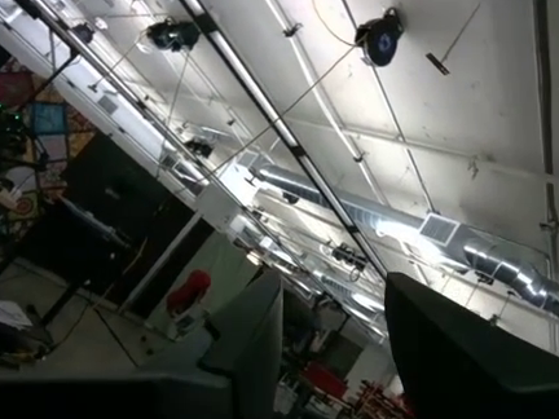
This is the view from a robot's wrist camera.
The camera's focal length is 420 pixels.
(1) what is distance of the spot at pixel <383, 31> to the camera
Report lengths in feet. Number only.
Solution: 7.1
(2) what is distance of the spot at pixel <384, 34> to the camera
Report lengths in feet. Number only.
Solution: 7.2
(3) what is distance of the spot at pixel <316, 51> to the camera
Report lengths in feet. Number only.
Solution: 9.4
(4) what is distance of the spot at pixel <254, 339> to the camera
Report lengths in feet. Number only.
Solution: 0.2
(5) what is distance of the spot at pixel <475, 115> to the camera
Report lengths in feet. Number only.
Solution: 8.0
